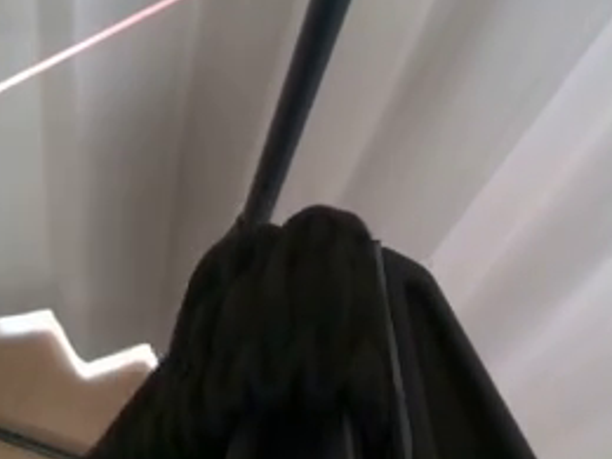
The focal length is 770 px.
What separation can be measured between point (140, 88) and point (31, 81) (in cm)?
14.3

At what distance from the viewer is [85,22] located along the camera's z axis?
77.2cm

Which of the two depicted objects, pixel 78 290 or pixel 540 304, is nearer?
pixel 540 304

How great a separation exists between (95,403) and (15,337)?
7.45 inches

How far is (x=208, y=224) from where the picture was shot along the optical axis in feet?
3.418

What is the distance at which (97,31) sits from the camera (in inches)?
30.88

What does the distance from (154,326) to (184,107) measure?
50.6 centimetres

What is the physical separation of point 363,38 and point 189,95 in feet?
0.766

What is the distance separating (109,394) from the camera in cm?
132.6

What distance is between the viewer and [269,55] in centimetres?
76.7

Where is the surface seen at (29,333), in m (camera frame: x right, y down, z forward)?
(-0.496, 0.187, 1.358)

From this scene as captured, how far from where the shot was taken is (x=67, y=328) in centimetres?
128.7

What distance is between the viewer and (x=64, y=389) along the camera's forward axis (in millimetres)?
1311

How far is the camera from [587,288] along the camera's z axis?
2.905ft

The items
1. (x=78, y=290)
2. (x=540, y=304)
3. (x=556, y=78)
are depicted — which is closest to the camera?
(x=556, y=78)

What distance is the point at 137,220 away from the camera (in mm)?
1047

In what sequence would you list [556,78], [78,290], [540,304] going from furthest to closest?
[78,290]
[540,304]
[556,78]

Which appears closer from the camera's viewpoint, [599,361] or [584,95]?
[584,95]

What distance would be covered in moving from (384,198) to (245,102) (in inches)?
7.76

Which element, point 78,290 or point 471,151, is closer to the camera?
point 471,151

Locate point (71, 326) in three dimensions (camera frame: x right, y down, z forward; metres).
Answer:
(-0.388, 0.161, 1.256)

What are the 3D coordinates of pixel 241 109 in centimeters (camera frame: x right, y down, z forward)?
(-7.1, -12.8, 84.9)

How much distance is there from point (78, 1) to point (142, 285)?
0.537 metres
